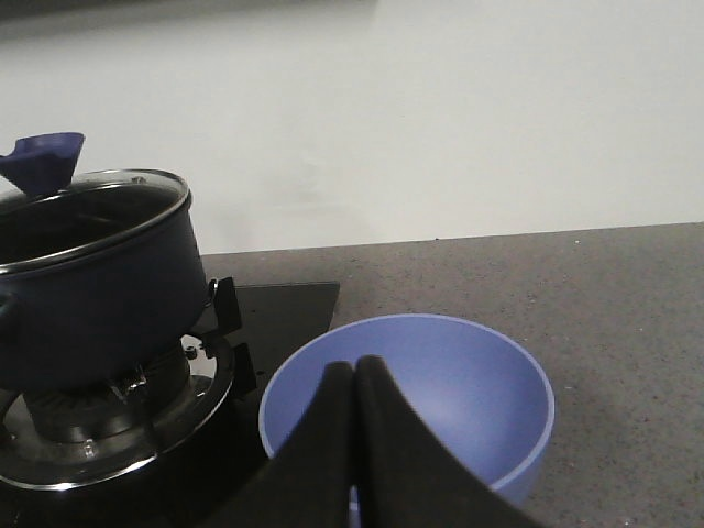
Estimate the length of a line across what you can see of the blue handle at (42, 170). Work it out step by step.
Actual size ~ 4.2 cm
Endpoints: (42, 134), (42, 197)
Size in pixels = 197 - 134 = 63 px
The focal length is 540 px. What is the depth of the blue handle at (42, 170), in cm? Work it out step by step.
Depth = focal length * actual size / size in pixels = 540 * 4.2 / 63 = 36.0 cm
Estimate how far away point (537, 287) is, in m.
0.51
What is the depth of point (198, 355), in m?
0.44
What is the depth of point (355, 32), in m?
0.56
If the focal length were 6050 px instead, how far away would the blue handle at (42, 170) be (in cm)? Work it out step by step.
Depth = focal length * actual size / size in pixels = 6050 * 4.2 / 63 = 403.3 cm
